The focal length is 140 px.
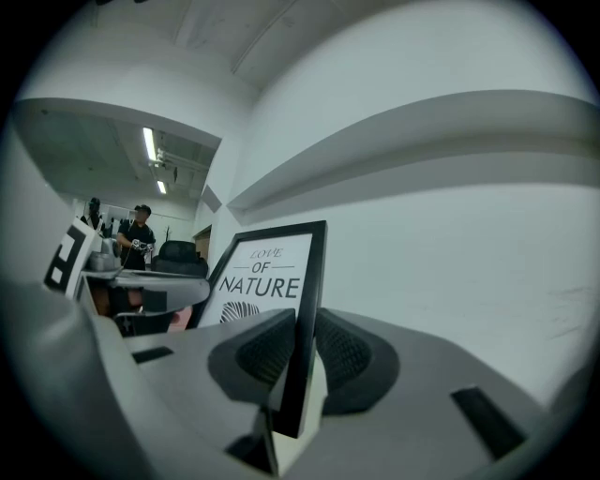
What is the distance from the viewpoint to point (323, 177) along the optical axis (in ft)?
1.90

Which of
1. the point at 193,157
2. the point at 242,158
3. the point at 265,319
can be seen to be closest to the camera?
the point at 265,319

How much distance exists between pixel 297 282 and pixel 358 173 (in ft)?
1.56

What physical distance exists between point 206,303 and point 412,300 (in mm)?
439

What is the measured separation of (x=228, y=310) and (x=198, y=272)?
122.2cm

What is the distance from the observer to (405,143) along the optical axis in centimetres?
32.8

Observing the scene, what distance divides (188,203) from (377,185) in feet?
22.58

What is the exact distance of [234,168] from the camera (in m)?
1.11

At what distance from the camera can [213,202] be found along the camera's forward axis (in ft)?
3.76

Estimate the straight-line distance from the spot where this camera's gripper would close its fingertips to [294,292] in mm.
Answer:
23

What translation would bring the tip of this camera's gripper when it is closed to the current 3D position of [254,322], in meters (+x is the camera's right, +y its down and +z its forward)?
(-0.024, 0.000, -0.027)

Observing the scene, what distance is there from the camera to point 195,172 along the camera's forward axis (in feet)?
11.07

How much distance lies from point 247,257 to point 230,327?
0.11 meters

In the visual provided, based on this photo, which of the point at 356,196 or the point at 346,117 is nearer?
the point at 346,117

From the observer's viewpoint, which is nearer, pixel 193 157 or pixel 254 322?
pixel 254 322

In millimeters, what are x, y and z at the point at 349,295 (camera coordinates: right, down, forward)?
(150, 186, 428)

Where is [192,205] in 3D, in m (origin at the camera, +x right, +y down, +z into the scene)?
(-4.657, -1.387, 5.021)

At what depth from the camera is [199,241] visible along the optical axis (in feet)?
12.16

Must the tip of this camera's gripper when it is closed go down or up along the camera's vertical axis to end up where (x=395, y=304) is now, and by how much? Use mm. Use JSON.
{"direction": "down", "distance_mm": 127}

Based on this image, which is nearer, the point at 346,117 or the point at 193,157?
the point at 346,117

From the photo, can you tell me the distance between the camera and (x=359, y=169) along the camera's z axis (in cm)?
46.4

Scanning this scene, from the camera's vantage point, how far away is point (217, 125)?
43.40 inches

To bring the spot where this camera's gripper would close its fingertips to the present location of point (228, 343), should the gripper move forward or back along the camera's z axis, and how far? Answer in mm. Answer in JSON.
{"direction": "back", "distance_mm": 52}

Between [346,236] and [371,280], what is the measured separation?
6.51 inches

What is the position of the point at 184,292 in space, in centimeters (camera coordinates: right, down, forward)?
(-11.2, 5.2, 10.6)

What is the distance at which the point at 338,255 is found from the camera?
0.48 meters

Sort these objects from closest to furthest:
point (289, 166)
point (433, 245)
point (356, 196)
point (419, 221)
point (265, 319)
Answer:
point (265, 319)
point (433, 245)
point (419, 221)
point (356, 196)
point (289, 166)
